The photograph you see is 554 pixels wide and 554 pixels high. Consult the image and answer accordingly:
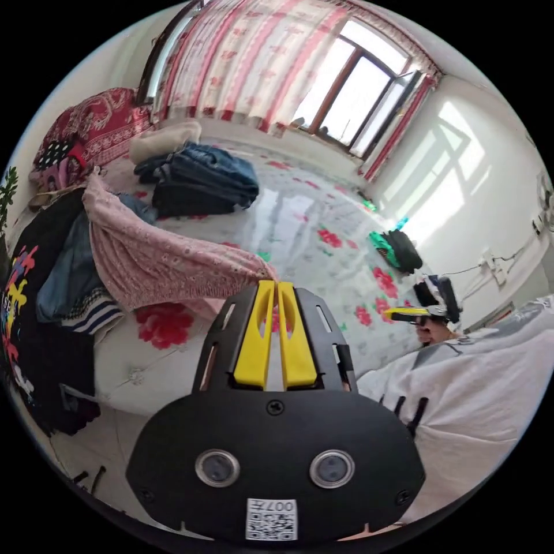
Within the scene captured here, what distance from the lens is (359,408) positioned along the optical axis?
44 millimetres

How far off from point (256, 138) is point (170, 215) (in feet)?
5.219

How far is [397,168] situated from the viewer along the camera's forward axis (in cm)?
146.6

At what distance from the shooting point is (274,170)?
1.195m

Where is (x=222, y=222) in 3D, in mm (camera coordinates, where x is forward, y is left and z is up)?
(573, 218, 229)

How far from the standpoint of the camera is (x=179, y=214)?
50.7cm

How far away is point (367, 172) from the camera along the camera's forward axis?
174.6 cm

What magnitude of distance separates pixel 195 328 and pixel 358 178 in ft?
8.713

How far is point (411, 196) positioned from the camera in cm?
140.8

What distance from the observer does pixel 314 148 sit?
5.047ft

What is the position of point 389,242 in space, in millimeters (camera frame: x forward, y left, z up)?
(970, -776, 280)

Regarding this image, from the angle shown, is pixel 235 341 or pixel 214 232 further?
pixel 214 232

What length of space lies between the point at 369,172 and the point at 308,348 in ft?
8.475

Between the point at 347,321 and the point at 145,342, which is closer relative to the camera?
the point at 145,342

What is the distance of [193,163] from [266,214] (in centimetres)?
39.4

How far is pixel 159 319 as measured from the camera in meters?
0.309

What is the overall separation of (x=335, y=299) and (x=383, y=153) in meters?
2.294

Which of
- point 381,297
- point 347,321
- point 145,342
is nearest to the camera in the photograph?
point 145,342

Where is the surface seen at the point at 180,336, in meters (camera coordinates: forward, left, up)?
(0.310, 0.221, -0.120)

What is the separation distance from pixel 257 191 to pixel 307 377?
62.8cm

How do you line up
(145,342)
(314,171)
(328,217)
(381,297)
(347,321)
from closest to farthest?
(145,342)
(347,321)
(381,297)
(328,217)
(314,171)

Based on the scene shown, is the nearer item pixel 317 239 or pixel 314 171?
pixel 317 239

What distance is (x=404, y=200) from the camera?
1505mm
